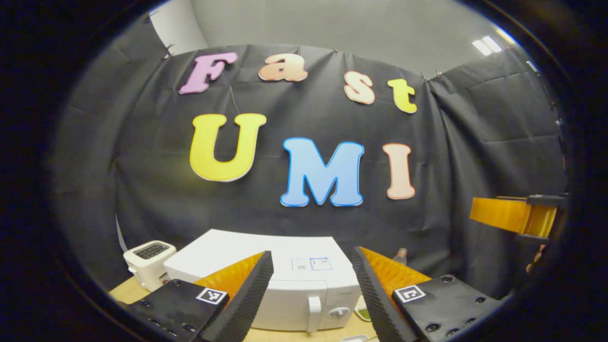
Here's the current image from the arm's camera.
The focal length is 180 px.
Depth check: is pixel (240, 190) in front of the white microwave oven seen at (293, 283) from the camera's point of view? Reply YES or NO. NO
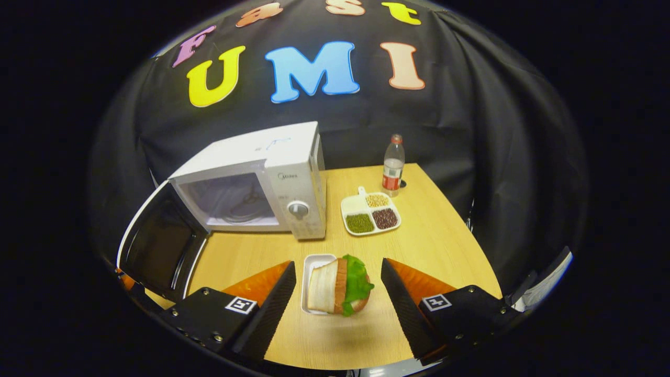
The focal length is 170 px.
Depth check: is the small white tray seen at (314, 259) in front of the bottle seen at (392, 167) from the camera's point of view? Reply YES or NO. YES
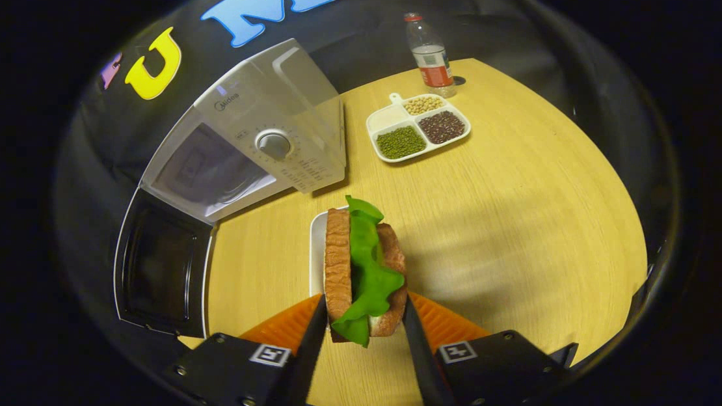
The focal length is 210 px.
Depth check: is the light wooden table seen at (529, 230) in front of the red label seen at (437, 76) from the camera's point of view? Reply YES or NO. YES
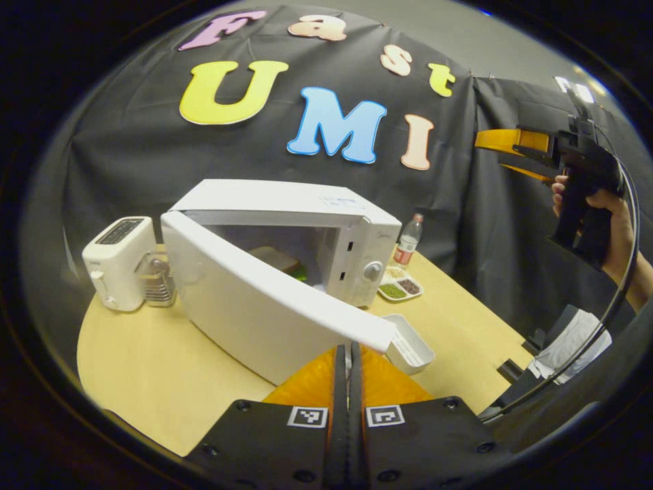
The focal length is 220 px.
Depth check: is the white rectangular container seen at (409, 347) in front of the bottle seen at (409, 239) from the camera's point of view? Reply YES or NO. YES
